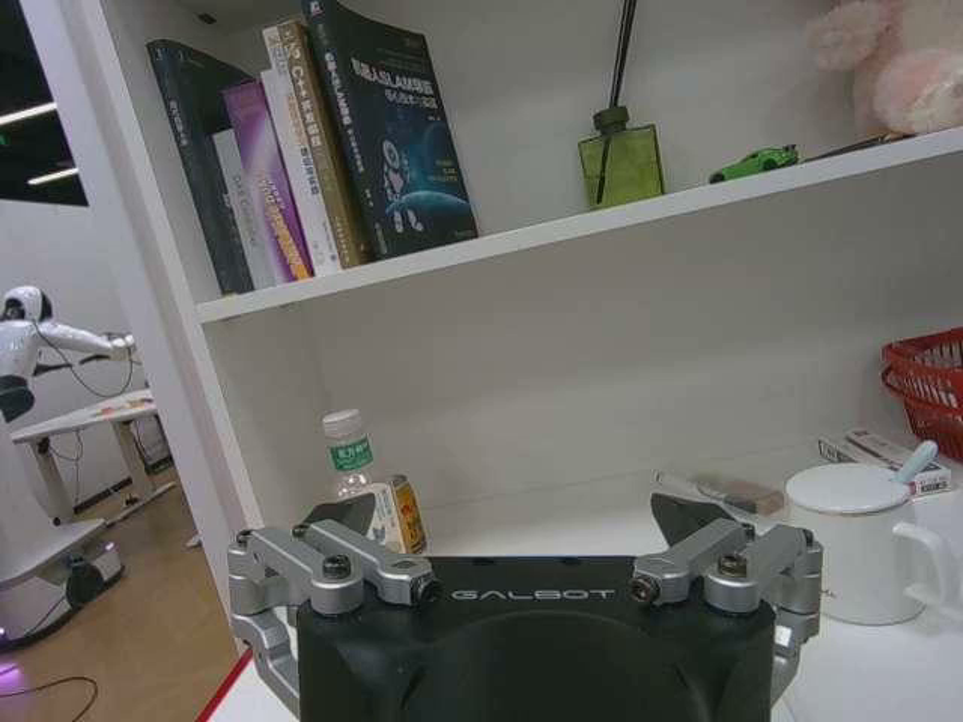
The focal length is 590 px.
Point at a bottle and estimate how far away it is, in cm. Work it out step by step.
Location: (620, 158)
Edges: (581, 161), (658, 149)
Size in the image = √((658 - 581)² + (161 - 149)²) = 78 px
Real size ≈ 8.7 cm
Depth = focal length × real size / size in the image = 590 × 8.7 / 78 = 65.8 cm
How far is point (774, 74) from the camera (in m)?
0.674
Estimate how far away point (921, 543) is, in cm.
39.7
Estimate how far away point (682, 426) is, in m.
0.770
